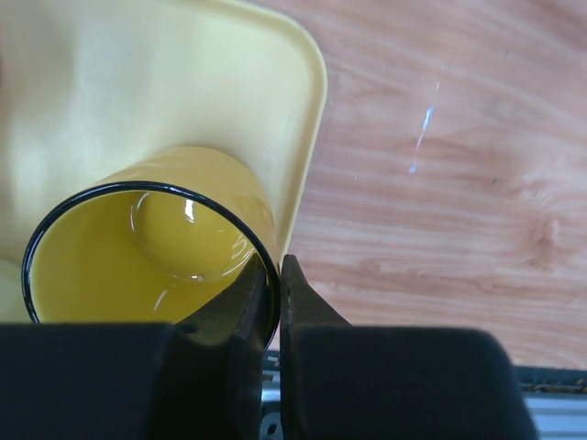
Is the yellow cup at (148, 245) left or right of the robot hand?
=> left
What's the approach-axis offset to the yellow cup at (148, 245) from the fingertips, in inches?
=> approximately 1.2 in
